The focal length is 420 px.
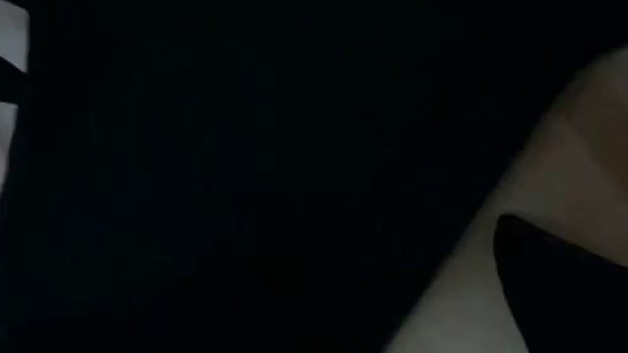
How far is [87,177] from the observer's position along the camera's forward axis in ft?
0.68

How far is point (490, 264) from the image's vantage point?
4.30 inches

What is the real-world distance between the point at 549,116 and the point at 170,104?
13.9cm

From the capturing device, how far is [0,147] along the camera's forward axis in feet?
0.86

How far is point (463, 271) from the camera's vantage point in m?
0.11

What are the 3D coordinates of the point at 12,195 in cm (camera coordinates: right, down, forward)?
(-16.5, 1.0, 24.0)

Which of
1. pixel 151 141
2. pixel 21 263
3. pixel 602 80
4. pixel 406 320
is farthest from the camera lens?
pixel 21 263

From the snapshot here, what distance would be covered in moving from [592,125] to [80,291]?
228mm

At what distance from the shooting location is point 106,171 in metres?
0.20

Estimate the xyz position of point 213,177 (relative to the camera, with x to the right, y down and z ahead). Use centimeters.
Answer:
(-3.8, 0.0, 16.3)

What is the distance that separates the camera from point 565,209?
0.325 feet

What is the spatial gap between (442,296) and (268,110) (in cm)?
8.2

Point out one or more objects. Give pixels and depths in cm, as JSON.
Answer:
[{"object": "black cloth", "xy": [249, 117], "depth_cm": 15.1}]

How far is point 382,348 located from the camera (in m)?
0.13

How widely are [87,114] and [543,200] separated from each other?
0.20m

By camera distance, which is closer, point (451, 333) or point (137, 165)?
point (451, 333)

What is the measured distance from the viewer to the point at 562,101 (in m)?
0.10

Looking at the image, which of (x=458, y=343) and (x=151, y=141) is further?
(x=151, y=141)
